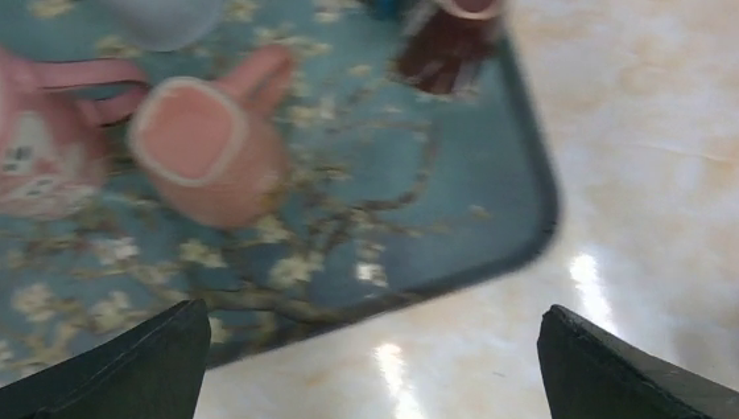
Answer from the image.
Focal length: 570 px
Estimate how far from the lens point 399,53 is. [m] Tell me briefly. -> 0.382 metres from the camera.
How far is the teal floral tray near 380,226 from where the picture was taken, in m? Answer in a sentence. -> I'd say 0.383 metres.
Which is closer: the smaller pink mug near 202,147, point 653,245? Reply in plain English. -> The smaller pink mug near 202,147, by the look of it.
